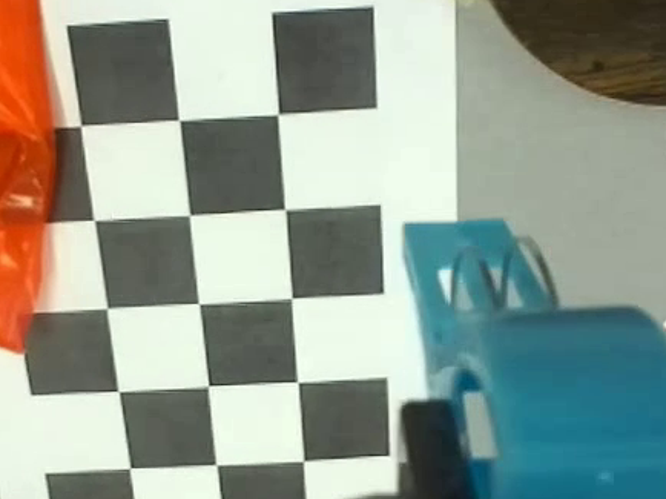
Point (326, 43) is 0 centimetres above the table.
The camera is 45 centimetres above the table.
